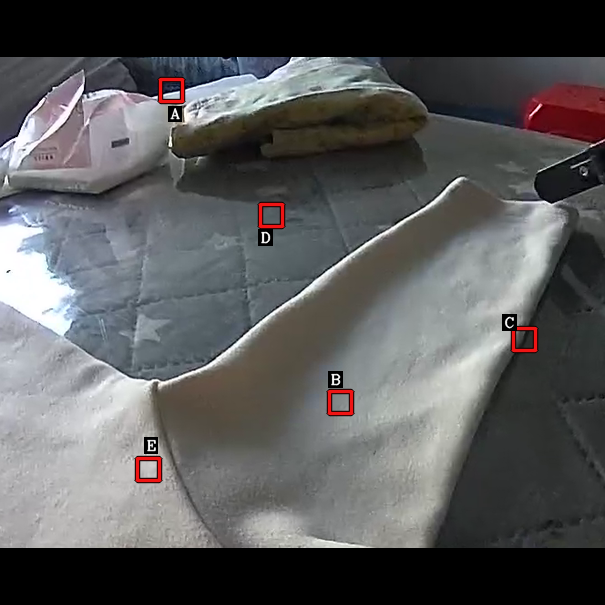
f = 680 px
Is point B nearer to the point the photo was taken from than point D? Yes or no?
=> Yes
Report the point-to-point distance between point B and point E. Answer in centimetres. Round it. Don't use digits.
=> Seven centimetres
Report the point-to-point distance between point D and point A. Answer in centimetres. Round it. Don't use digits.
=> One hundred seventy centimetres
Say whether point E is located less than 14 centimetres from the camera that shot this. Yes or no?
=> No
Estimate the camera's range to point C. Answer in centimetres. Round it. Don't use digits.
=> Twenty-six centimetres
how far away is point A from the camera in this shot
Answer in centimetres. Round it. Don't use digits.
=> One hundred ninety-five centimetres
